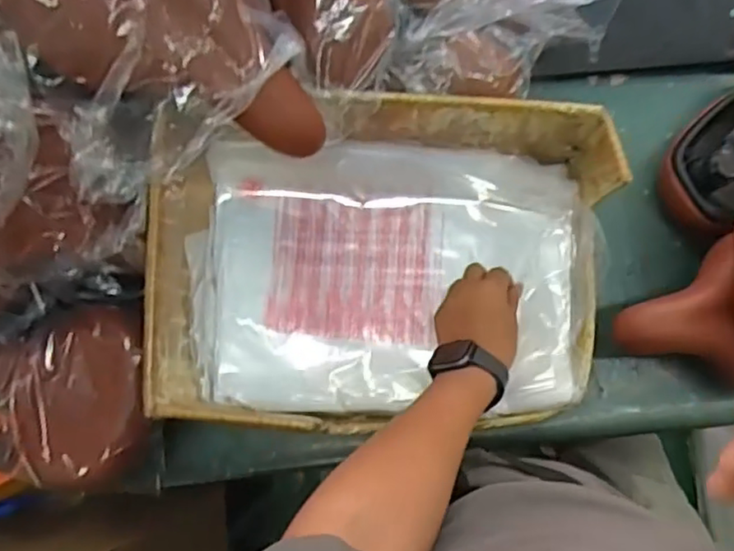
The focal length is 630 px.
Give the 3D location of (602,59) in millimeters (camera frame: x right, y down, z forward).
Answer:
(300, -272, 787)

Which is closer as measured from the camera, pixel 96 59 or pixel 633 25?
pixel 96 59

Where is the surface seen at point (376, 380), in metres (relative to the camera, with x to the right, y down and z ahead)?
(0.012, 0.116, 0.690)

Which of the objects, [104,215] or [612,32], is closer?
[104,215]

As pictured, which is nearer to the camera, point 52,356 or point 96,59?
point 96,59

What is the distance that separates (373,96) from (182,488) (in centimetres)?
48.6

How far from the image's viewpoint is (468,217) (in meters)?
0.726

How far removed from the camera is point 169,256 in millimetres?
590

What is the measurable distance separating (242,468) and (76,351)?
224mm

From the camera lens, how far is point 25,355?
66.9 cm

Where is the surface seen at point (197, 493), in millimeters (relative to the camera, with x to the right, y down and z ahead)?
(-204, 267, 780)

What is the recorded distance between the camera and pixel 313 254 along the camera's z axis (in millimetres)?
723

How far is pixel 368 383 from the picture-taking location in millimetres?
689

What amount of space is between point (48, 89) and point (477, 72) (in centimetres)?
36.7

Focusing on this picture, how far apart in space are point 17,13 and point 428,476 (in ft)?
1.501

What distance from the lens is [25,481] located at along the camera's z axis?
2.243 ft

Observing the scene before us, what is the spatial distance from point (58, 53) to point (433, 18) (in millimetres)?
301

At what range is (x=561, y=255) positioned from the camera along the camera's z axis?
0.701 m

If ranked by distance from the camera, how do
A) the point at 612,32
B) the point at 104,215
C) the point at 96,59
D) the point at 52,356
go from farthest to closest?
the point at 612,32
the point at 52,356
the point at 104,215
the point at 96,59

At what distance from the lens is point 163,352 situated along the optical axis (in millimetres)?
570

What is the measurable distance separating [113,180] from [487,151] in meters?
0.363

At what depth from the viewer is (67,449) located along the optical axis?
0.639m

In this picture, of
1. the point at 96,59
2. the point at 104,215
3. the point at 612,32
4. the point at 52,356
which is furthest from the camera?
the point at 612,32
